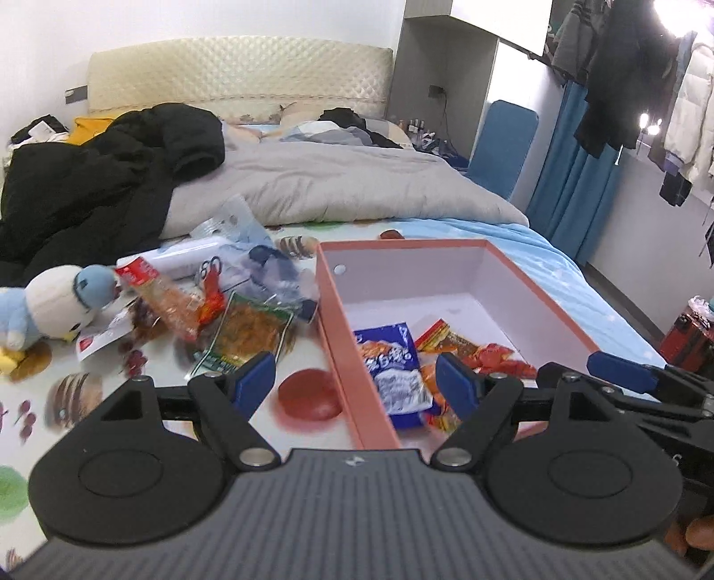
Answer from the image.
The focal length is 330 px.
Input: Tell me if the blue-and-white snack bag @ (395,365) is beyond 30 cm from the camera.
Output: Yes
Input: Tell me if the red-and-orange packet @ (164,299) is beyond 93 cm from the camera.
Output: No
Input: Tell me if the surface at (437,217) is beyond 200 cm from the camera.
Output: No
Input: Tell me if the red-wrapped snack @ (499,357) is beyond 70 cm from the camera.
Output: No
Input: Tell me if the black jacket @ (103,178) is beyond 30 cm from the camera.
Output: Yes
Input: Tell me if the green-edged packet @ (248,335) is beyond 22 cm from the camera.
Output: Yes
